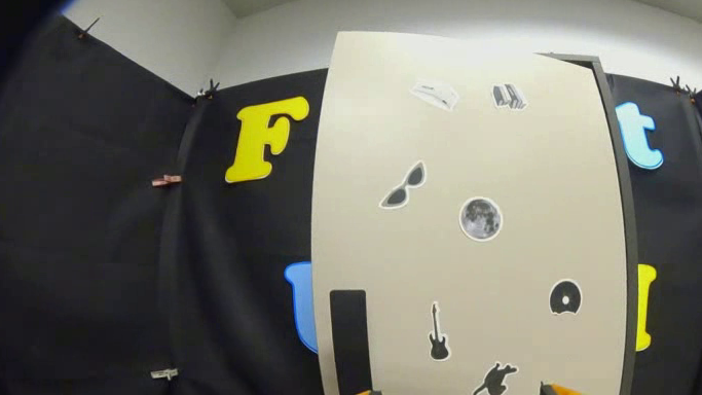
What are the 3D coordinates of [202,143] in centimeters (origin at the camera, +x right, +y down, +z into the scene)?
(-53.2, -23.0, 109.8)

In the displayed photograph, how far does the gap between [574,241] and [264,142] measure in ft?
3.056

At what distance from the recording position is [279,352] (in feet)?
2.626

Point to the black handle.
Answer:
(348, 342)

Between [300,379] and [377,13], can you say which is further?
[377,13]

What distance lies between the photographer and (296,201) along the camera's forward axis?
0.927 metres

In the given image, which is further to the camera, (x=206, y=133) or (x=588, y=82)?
(x=206, y=133)

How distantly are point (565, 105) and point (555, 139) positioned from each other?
5.7 centimetres

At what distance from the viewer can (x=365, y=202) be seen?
280mm

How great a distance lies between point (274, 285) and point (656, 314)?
105.5cm

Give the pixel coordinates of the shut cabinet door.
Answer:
[471,280]

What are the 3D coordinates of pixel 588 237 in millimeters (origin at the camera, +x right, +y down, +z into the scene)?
(222, 37, 259)

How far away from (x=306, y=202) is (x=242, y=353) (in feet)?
1.677

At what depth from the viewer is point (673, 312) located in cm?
54.6

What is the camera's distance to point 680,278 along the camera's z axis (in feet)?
1.858

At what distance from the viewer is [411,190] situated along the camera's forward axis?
0.927 ft

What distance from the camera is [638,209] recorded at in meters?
0.660

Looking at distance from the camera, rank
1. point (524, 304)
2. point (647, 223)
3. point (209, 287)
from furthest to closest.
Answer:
point (209, 287), point (647, 223), point (524, 304)

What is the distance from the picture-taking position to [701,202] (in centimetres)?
59.4
